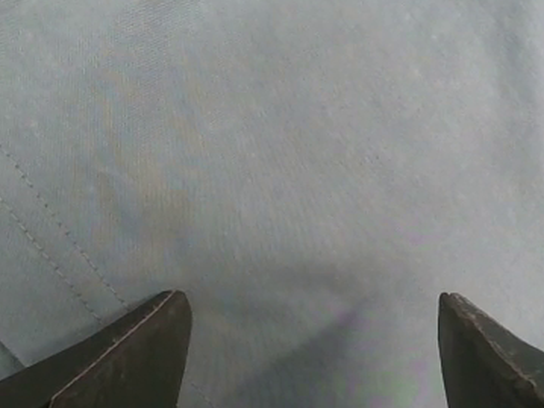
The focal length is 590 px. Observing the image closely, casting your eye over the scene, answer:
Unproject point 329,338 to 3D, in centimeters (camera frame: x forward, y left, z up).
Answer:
(17.2, -1.7, -3.9)

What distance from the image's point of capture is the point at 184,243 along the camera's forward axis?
160 millimetres

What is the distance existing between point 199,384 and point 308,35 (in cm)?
10.4

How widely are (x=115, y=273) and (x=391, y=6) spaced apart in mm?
117

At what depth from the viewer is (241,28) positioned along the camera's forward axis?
0.559 feet

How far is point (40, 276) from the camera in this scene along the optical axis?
5.85 inches

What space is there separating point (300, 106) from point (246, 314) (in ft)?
0.203

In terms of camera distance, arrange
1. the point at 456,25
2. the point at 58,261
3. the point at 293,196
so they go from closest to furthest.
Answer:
1. the point at 58,261
2. the point at 293,196
3. the point at 456,25

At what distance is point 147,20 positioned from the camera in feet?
0.531

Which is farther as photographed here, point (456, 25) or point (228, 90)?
point (456, 25)

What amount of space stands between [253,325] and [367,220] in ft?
0.153

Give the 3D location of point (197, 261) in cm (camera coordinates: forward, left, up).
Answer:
(16.1, 1.9, -1.5)

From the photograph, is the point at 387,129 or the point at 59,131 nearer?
the point at 59,131

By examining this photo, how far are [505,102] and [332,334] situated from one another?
10.2cm

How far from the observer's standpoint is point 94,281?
6.00 inches

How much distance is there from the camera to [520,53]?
20.4cm

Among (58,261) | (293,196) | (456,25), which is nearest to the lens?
(58,261)

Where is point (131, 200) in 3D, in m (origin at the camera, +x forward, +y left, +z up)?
(0.157, 0.036, 0.001)

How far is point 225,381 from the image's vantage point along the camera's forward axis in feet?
0.527

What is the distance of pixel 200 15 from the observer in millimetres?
166

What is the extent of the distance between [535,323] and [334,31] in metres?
0.122

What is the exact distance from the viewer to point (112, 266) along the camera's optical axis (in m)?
0.154
